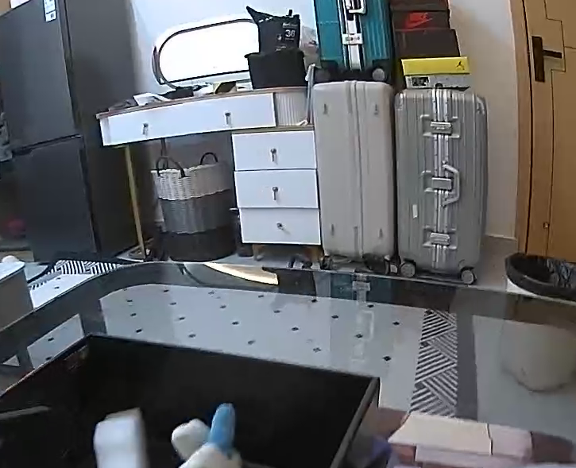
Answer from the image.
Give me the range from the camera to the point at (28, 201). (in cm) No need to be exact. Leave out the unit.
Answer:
238
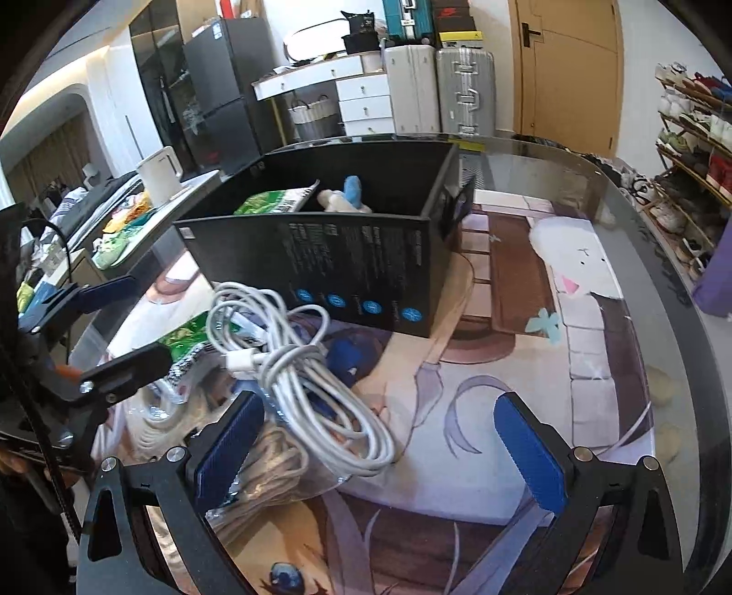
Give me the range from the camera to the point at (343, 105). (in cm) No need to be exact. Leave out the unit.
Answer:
148
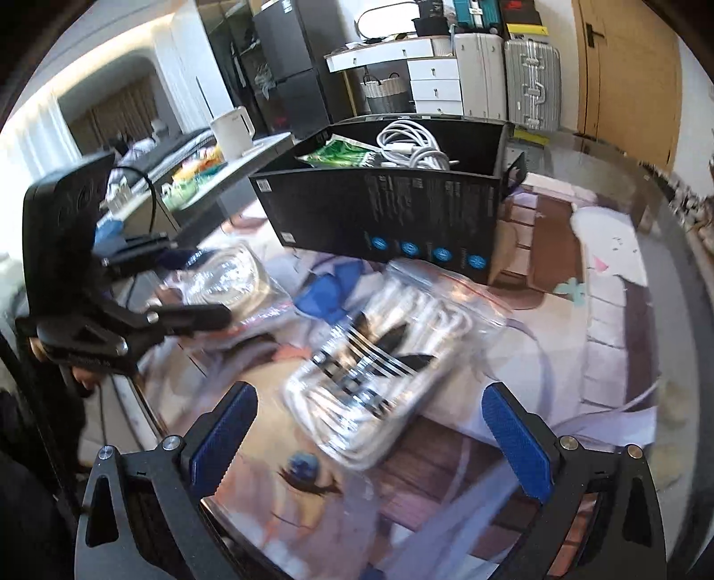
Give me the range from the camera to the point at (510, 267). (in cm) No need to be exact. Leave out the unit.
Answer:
17
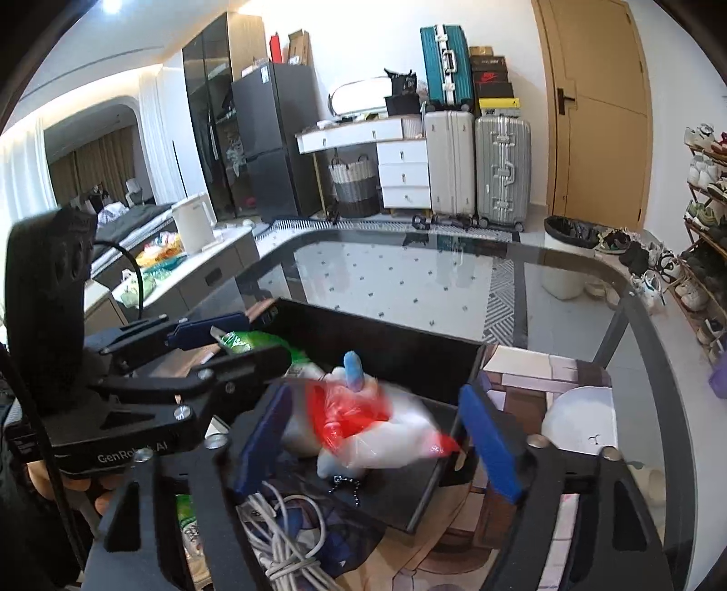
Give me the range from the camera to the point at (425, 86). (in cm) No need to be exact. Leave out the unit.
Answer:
134
